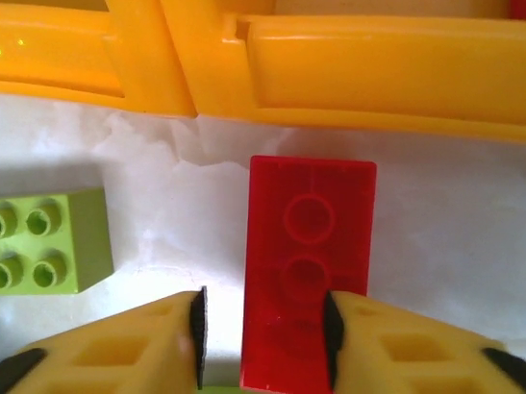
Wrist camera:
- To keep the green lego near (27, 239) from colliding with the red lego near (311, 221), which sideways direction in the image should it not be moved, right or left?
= right
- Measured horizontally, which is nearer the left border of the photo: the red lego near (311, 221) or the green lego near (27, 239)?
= the green lego
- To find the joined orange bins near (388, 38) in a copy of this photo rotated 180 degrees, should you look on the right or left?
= left
